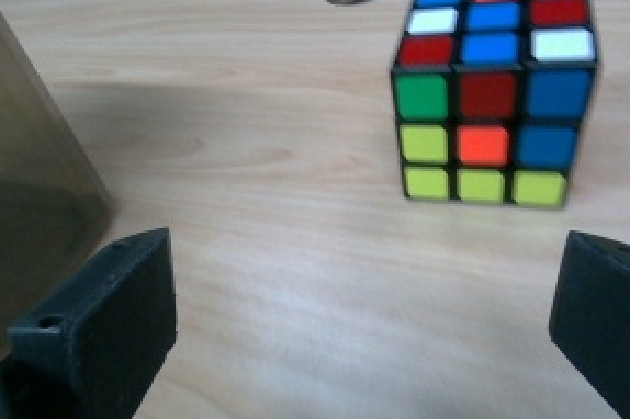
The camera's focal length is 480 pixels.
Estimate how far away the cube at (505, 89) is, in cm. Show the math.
True size: about 5.5 cm
Endpoints: (394, 89), (593, 89)
Apparent size = 593 - 394 = 199 px
Distance = focal length * true size / apparent size = 480 * 5.5 / 199 = 13.3 cm
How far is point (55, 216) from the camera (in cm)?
18.9
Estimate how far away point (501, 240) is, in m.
0.162
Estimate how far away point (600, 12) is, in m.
0.236
